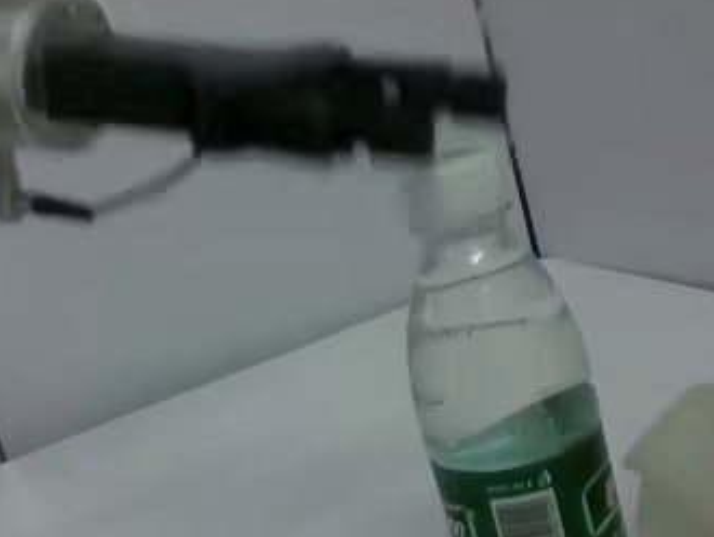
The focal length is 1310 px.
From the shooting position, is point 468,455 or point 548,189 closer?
point 468,455

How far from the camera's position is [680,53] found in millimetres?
744

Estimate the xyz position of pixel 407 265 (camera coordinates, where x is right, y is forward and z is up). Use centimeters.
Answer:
(3.6, 93.5, 0.2)

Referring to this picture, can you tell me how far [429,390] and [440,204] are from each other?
0.204 feet

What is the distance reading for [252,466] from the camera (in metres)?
0.714

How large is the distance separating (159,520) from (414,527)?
0.521 feet

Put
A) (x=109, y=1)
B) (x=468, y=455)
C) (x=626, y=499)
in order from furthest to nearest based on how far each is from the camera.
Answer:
(x=109, y=1) > (x=626, y=499) > (x=468, y=455)

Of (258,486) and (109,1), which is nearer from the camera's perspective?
(258,486)

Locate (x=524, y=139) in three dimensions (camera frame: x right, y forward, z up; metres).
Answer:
(0.117, 0.924, 0.089)

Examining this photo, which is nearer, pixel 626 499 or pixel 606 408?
pixel 626 499

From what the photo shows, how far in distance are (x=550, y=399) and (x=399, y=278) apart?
20.52 inches

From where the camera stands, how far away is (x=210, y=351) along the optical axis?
0.888m

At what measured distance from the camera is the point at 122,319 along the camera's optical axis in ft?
2.821

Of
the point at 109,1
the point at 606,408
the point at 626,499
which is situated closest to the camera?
the point at 626,499

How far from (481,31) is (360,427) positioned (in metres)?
0.329

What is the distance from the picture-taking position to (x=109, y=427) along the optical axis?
85.2 cm

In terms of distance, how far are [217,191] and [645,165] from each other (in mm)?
275

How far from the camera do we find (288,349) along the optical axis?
0.912 m

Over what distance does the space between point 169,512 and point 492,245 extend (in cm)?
33.1

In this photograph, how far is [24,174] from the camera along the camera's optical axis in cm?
82.3

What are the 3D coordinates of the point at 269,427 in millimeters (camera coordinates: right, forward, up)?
(-52, 770, -94)

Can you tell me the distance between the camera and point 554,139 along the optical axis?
0.888 meters

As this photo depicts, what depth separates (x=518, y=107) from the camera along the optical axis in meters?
0.917
